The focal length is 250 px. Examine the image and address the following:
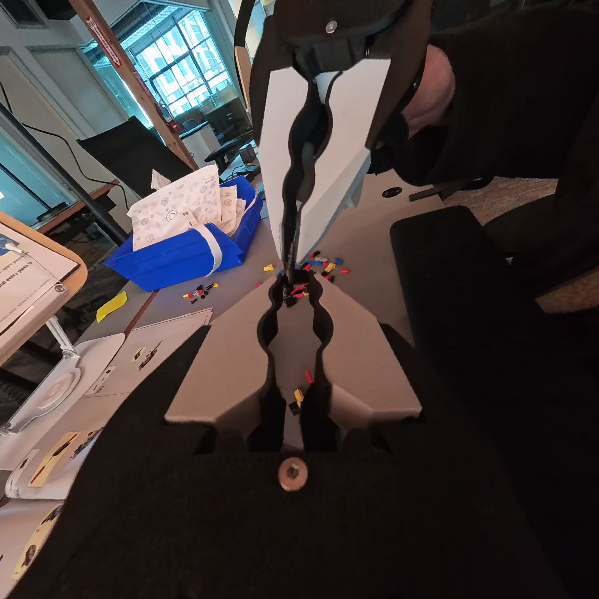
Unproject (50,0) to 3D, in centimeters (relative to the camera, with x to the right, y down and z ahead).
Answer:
(-345.5, -415.7, 349.0)

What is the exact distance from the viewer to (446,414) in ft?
0.21

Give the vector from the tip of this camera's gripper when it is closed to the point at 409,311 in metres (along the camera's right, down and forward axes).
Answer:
(0.114, 0.027, 0.106)

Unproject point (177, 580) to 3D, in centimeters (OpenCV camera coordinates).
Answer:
(-1.8, 4.2, 3.8)

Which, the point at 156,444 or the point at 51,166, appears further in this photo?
the point at 51,166

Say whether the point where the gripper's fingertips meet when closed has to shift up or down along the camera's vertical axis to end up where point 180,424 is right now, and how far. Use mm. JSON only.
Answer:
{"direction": "down", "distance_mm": 45}

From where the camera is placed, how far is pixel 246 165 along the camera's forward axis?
1.13m

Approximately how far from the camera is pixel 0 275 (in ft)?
1.14

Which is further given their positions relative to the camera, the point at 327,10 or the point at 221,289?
the point at 221,289

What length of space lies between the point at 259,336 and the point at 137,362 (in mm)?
409

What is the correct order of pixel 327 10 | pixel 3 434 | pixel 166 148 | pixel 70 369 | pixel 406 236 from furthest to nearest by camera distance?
pixel 166 148, pixel 70 369, pixel 3 434, pixel 406 236, pixel 327 10

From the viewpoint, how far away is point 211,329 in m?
0.09

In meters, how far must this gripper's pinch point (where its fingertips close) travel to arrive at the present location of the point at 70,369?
0.54

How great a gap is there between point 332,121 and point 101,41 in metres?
4.85

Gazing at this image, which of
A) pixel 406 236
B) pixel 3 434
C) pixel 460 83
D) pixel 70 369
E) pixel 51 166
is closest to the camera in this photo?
pixel 460 83

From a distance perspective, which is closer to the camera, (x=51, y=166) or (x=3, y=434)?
(x=3, y=434)

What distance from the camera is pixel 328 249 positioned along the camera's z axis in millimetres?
414

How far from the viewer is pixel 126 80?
10.781 feet

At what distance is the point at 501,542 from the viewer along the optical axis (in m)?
0.04

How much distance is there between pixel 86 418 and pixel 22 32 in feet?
18.94

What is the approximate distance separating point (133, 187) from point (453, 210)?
1320 millimetres

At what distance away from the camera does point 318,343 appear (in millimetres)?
290

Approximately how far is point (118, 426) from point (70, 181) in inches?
31.19

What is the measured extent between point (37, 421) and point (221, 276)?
0.36m

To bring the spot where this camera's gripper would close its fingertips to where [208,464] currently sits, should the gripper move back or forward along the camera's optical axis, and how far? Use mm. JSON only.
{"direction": "back", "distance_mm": 102}

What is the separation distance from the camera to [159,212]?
557 mm

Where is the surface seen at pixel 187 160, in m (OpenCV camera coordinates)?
(-1.739, -2.155, 3.897)
